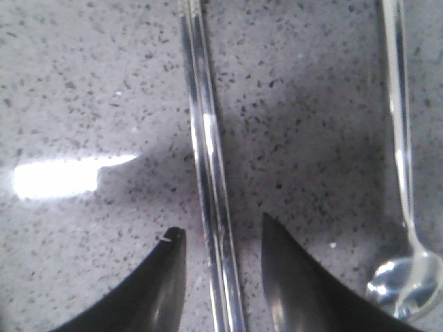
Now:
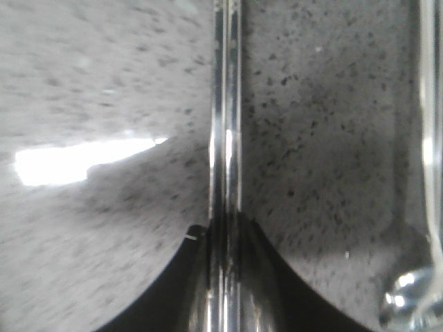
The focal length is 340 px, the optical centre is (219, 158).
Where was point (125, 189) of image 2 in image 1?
[128, 182]
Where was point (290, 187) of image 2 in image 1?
[278, 180]
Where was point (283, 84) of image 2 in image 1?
[270, 86]
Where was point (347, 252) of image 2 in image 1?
[331, 242]
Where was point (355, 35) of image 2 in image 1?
[331, 44]
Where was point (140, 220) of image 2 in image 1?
[141, 211]
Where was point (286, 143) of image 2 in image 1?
[274, 139]
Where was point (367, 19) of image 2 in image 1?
[341, 30]
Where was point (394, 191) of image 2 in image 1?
[372, 183]
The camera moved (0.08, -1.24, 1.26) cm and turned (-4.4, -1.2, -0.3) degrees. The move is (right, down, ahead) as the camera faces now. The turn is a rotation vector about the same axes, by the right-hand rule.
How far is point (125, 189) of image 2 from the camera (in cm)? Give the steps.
Same point in image 1: (128, 182)
Lens distortion: small
With the camera's turn undone = (128, 182) rotated by (4.4, 1.2, 0.3) degrees = (136, 155)
Parallax in y = 155 - 189 = -34 px
Pixels from centre = 155 - 158 = -3 px
Depth = (focal length · move down - pixels from centre · move ahead) / parallax = (340 · (-1.24) - (-3) · 1.26) / (-34) = (-421.6 - (-3.78)) / (-34) = -417.82 / (-34) = 12.3 cm
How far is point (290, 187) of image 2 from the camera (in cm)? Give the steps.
Same point in image 1: (278, 180)
Lens distortion: small
With the camera's turn undone = (278, 180) rotated by (4.4, 1.2, 0.3) degrees = (285, 154)
Parallax in y = 154 - 187 = -33 px
Pixels from centre = 154 - 158 = -4 px
Depth = (focal length · move down - pixels from centre · move ahead) / parallax = (340 · (-1.24) - (-4) · 1.26) / (-33) = (-421.6 - (-5.04)) / (-33) = -416.56 / (-33) = 12.6 cm
